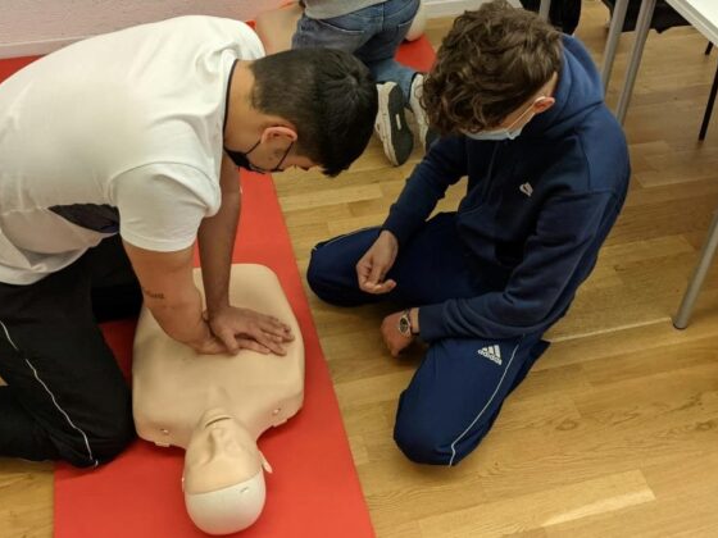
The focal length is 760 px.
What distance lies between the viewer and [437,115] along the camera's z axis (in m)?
1.17

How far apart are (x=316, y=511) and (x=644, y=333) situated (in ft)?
2.72

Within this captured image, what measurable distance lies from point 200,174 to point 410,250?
26.7 inches

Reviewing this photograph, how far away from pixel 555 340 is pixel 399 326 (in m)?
0.38

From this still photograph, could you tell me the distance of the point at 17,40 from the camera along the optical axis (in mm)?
2484

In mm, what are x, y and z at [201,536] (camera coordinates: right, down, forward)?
(-271, 462, 1326)

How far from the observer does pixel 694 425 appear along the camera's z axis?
1506mm

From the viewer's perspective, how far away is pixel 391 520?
136 centimetres

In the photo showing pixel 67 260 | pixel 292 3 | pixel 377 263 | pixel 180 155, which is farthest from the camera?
pixel 292 3

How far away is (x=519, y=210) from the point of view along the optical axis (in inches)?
54.2

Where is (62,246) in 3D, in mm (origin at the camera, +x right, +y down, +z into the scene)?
(-480, -36, 1247)

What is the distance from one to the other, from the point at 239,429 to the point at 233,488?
120 millimetres

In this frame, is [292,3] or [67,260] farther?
[292,3]

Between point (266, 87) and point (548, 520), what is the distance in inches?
35.5

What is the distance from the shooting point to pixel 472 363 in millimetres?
1437

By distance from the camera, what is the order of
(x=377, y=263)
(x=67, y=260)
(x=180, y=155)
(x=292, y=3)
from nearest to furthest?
(x=180, y=155) < (x=67, y=260) < (x=377, y=263) < (x=292, y=3)

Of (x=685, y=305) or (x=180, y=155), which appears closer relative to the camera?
(x=180, y=155)

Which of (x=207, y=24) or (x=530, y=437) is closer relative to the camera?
(x=207, y=24)

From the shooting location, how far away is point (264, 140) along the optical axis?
3.52ft

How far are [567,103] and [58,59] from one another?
0.78 metres

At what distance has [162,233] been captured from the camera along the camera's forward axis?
1.06 m

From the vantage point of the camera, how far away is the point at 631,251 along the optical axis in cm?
186

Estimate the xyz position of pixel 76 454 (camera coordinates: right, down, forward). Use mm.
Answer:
(-509, 334, 1388)
